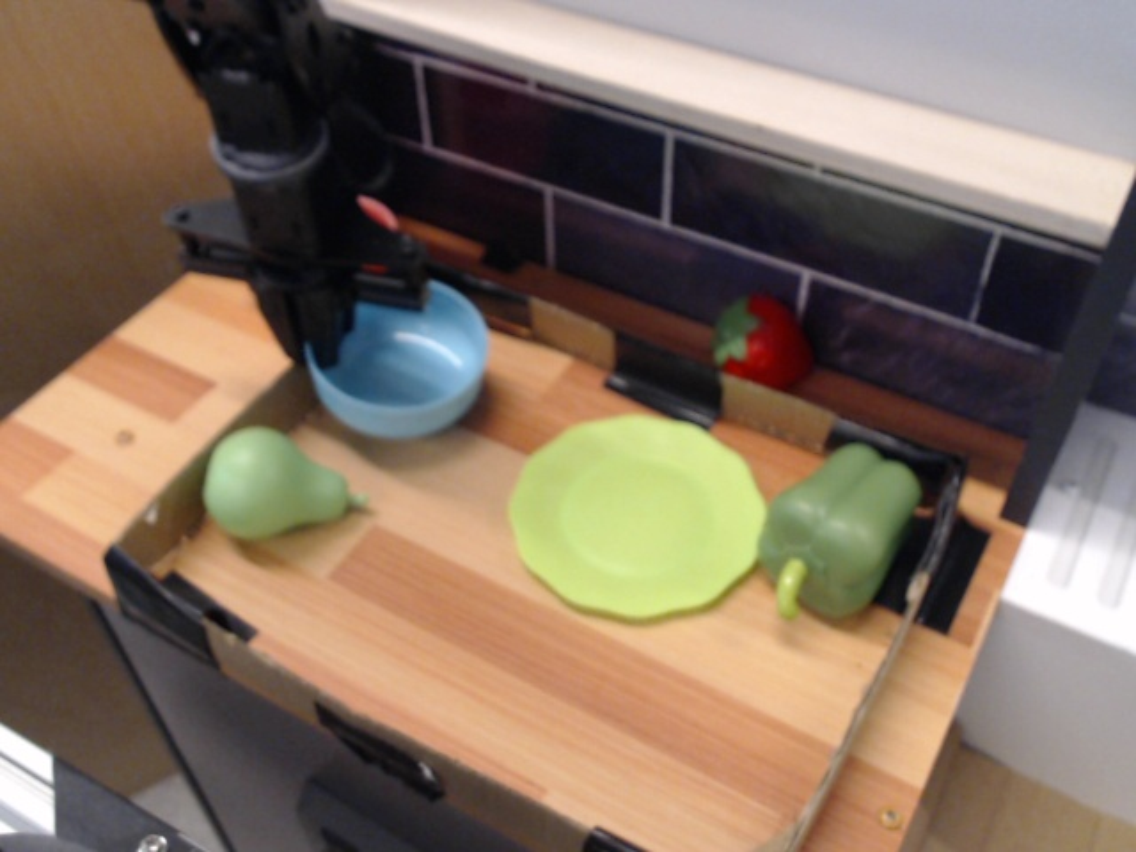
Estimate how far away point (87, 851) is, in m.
0.257
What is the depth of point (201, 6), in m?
0.313
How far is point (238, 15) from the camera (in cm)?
31.5
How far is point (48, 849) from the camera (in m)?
0.257
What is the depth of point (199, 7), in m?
0.316
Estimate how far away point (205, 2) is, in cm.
30.7
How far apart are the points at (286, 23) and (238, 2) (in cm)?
2.3
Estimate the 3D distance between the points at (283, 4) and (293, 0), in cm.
0.6
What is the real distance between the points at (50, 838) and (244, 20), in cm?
23.0
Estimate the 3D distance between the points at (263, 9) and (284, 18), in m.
0.014
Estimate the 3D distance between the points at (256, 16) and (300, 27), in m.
0.022
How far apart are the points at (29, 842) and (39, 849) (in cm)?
0.4
